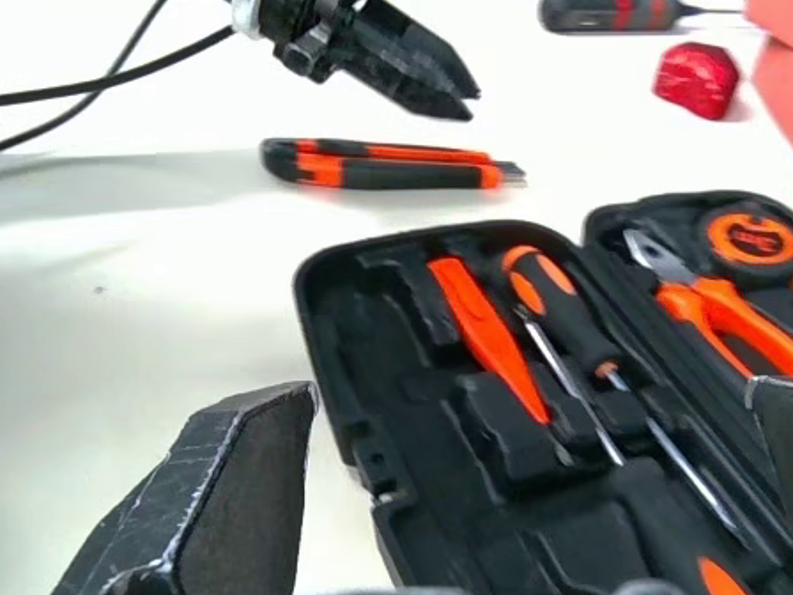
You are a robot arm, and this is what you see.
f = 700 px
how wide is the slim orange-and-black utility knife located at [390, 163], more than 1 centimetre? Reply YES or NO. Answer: YES
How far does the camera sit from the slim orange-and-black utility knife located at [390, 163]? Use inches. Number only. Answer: 15.7
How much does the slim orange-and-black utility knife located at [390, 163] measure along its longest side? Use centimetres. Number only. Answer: 15.7
